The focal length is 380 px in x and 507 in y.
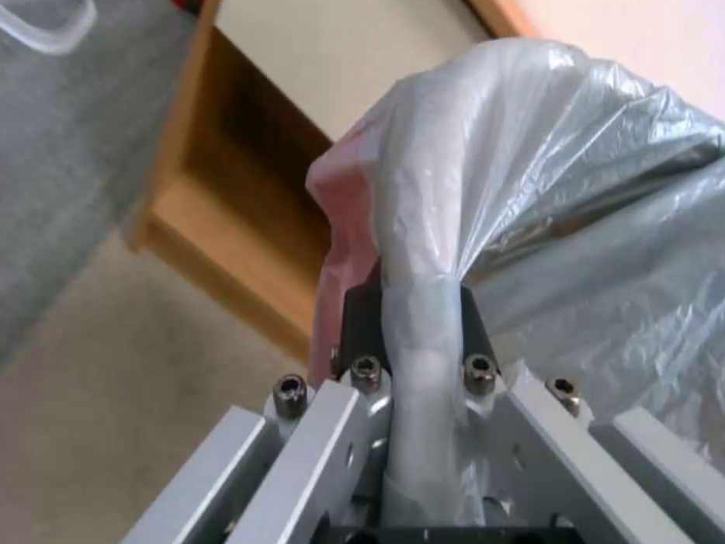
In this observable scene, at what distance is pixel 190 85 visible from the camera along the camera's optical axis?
1.216ft

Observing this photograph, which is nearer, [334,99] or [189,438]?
[334,99]

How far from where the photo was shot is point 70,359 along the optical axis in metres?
0.40

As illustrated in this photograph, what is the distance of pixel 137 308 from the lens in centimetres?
46.0

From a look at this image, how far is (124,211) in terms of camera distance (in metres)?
0.51

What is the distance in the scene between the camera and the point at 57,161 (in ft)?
1.57

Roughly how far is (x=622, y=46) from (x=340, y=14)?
1.748 ft

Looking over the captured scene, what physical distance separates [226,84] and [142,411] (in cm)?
31.9

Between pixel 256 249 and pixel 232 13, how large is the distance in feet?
0.84

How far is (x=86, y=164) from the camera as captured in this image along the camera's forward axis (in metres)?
0.50

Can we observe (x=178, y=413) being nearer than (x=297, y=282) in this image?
Yes

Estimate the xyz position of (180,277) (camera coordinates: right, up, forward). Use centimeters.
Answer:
(-24.4, -0.6, 51.0)

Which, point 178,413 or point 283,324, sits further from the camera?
point 283,324

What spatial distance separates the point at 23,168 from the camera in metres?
0.45

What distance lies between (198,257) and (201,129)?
125 millimetres

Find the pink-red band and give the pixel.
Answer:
(342, 223)

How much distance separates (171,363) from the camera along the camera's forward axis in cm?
45.8

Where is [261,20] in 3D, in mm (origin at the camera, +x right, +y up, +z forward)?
(-87, 162, 324)
